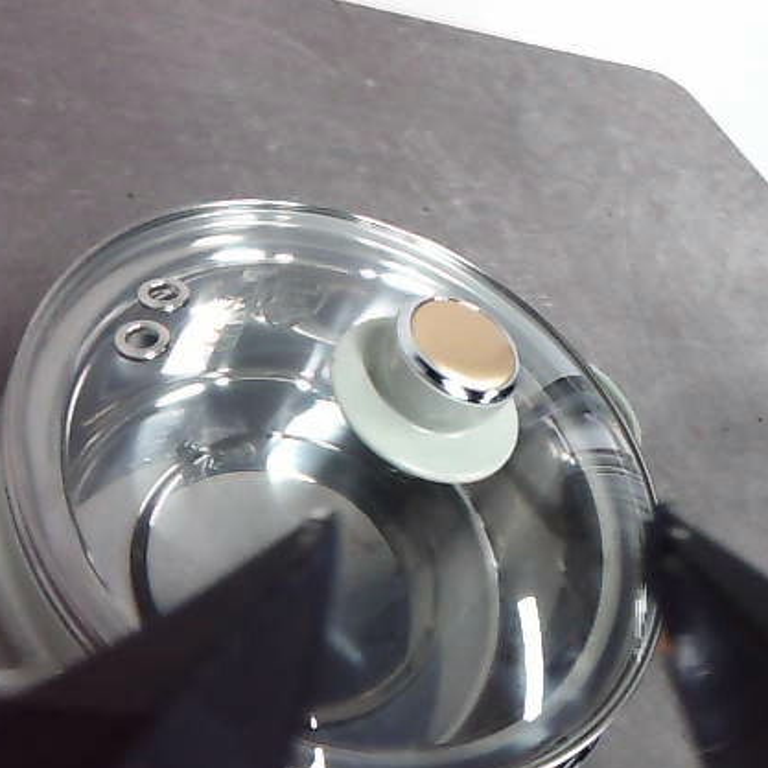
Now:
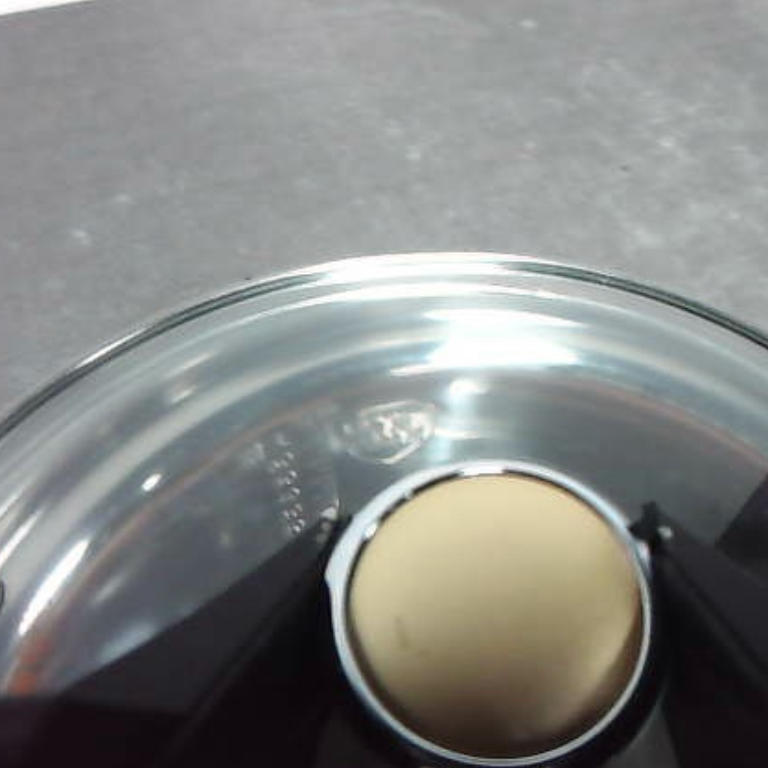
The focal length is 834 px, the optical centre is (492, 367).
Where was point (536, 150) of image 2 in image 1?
[365, 175]
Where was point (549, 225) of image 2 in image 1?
hidden
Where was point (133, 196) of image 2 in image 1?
[34, 101]
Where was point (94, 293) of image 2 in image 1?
out of view
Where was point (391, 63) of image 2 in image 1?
[261, 73]
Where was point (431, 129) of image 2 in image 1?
[288, 133]
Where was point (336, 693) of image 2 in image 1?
moved
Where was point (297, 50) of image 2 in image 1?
[185, 35]
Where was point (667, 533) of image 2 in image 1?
on the gripper
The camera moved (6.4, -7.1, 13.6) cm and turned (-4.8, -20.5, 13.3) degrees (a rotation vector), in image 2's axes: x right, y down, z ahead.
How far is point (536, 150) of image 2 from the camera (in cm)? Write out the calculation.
In image 1: (365, 175)
Lens distortion: small
Without the rotation = (365, 175) rotated by (4.8, 20.5, -13.3) degrees = (614, 100)
Shift in x = 614 − 536 = 78 px
Pixels from centre = 614 − 492 = 122 px
Depth = (focal length × move right − pixels from centre × move ahead) ÷ shift = (834 × 6.4 − 122 × 13.6) ÷ 78 = (5337.6 − 1659.2) ÷ 78 = 3678.4 ÷ 78 = 47.2 cm
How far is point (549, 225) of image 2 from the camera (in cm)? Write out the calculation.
In image 1: hidden, so can't triangulate
Depth by eye ≈ 43.8 cm
